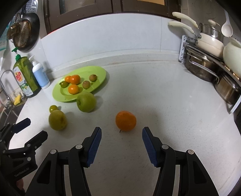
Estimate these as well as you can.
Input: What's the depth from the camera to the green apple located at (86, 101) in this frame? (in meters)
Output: 0.195m.
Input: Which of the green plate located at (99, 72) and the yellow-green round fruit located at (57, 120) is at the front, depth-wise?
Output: The yellow-green round fruit.
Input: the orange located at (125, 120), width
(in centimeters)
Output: 4.0cm.
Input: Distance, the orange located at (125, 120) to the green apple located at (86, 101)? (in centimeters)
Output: 9.8cm.
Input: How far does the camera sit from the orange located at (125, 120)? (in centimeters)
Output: 16.1cm.
